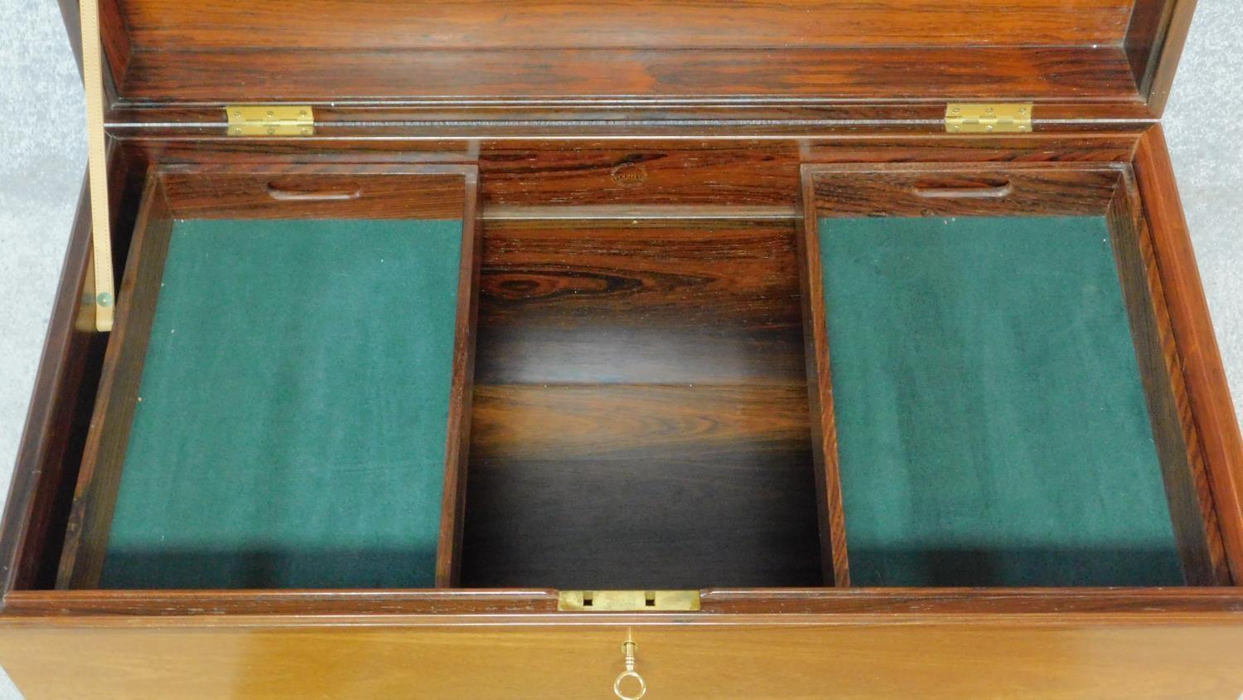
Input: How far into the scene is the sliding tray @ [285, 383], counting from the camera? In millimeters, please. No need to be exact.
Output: 1037 mm
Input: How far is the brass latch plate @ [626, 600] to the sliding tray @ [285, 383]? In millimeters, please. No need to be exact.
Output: 254 mm
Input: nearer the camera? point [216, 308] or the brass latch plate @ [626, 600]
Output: the brass latch plate @ [626, 600]
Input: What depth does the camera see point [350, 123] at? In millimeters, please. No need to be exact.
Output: 1048 mm
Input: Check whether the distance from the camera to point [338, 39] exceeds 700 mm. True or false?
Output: true
